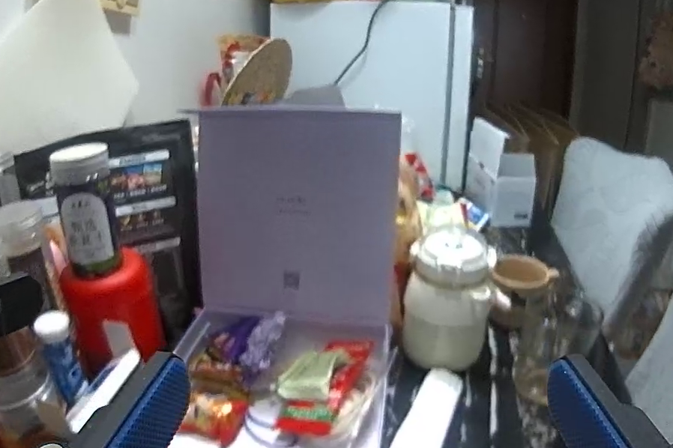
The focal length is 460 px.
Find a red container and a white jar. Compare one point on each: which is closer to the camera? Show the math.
Red container: pixel (122, 294), depth ~ 39.1 cm
White jar: pixel (447, 301), depth ~ 46.7 cm
Compare the depths: 39.1 < 46.7
Closer to the camera: red container
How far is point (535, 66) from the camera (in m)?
3.61
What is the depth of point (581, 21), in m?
3.33
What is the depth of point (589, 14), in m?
3.23
